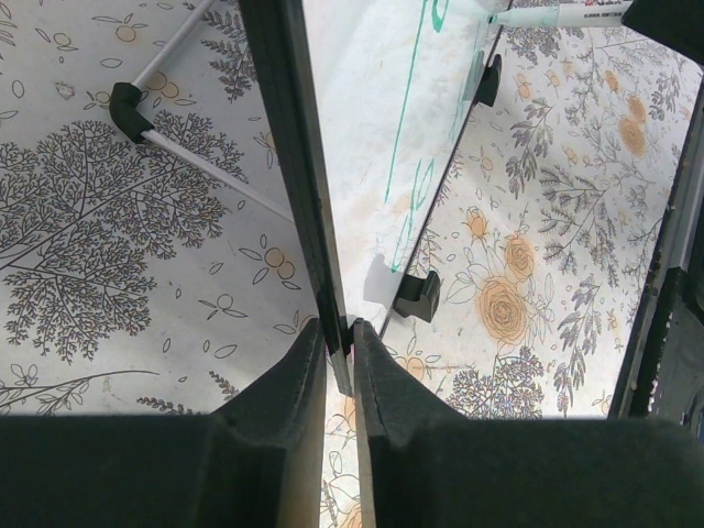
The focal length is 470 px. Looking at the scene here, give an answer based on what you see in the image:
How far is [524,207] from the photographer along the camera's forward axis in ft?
1.051

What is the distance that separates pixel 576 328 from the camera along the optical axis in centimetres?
31.4

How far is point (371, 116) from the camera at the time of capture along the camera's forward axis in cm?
9.0

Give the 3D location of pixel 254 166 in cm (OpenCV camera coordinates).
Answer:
(-4.6, -4.6, 22.4)

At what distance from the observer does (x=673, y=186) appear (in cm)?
44.5

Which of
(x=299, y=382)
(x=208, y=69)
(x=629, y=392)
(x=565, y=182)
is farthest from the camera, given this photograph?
(x=565, y=182)

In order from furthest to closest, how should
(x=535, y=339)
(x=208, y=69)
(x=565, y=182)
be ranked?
(x=565, y=182) > (x=535, y=339) > (x=208, y=69)

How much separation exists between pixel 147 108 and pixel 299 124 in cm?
17.3

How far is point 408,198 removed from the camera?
0.165 meters

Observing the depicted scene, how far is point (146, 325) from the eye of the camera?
0.182 metres

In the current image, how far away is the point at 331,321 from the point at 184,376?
3.66 inches

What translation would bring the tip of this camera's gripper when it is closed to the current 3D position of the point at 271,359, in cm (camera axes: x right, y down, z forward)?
(-3.2, 2.1, 5.4)

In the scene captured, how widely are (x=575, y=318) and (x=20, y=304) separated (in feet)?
1.012

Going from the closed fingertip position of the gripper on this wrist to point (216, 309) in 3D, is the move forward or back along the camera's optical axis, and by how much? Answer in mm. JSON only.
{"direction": "forward", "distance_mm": 48}

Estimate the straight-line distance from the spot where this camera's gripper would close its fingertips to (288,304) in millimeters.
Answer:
70

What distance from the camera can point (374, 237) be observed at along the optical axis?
131mm

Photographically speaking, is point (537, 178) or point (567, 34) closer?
point (537, 178)

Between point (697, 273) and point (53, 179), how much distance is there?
0.466 metres

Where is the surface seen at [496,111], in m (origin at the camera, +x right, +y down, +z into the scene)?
(0.101, -0.107, 0.333)

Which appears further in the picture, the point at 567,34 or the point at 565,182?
the point at 567,34

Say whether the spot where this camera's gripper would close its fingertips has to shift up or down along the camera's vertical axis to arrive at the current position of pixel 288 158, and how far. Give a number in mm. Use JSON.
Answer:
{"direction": "up", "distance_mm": 35}

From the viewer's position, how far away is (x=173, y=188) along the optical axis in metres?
0.201

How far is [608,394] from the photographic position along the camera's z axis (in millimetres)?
314

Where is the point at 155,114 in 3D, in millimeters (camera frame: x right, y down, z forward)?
(-86, -65, 206)

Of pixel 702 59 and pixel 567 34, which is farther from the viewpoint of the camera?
pixel 567 34

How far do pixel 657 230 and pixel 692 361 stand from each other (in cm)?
11.2

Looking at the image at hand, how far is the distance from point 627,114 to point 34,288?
477 millimetres
